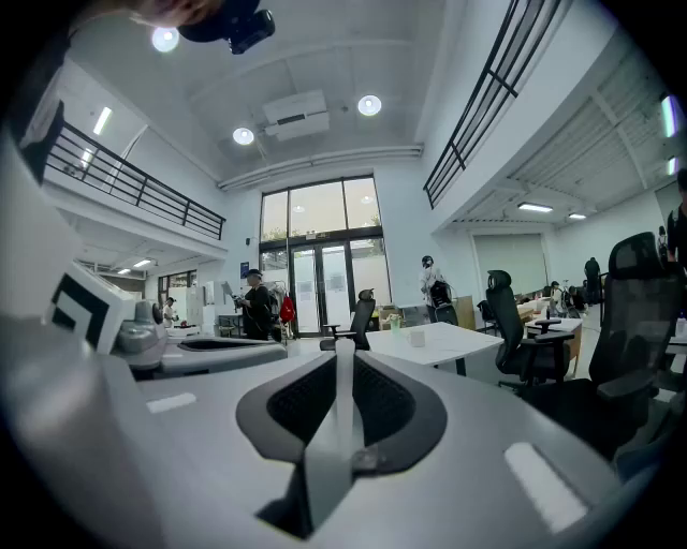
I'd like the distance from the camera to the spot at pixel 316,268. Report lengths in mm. I'd estimate 4179 millimetres.
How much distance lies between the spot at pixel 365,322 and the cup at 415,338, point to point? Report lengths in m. About 1.076 metres.
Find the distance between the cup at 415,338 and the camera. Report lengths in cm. Roughly 86.6 centimetres.
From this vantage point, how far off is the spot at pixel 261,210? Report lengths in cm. Its depth is about 452.1 centimetres.
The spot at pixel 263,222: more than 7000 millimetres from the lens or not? Nope.
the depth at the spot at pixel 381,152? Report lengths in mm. That's 3735 millimetres.
